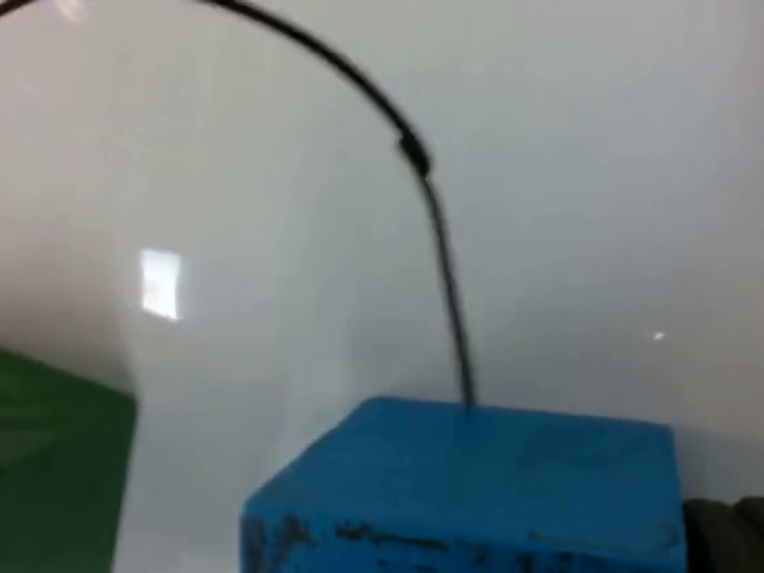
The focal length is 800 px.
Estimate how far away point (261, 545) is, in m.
0.10
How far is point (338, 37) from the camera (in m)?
0.13
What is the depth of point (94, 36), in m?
0.15
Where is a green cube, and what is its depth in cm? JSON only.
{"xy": [65, 429], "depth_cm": 13.9}
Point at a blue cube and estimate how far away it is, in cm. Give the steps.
Pixel: (438, 519)
Opposite edges: (242, 516), (681, 516)
Apparent span = 681 - 242 = 439 px
Real span ~ 5.3 cm
Distance = focal length * real span / apparent span = 800 * 5.3 / 439 = 9.7 cm
